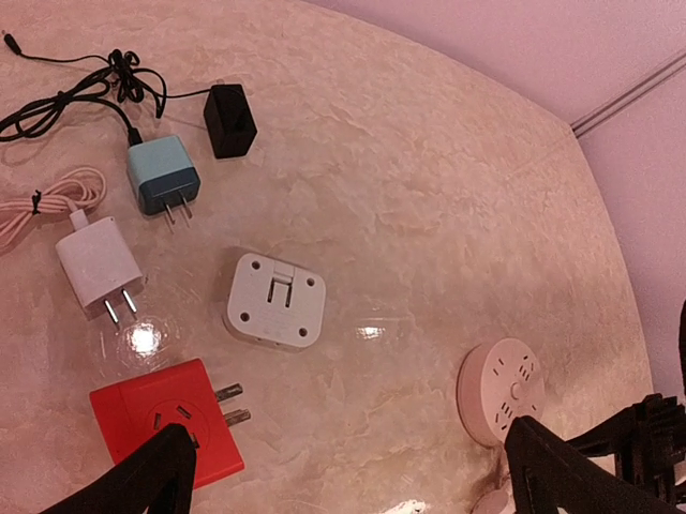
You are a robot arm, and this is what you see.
Query: Looking through the camera, which side of the round white outlet disc does the white square adapter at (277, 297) sit on, left or right?
Result: Left
Query: Reading the image from right to left, which do you come to first, the white square adapter or the round white outlet disc?
Result: The round white outlet disc
Query: In pixel coordinates where y counts downward from the top row, which of the white square adapter or the round white outlet disc has the smaller y value?
Result: The white square adapter
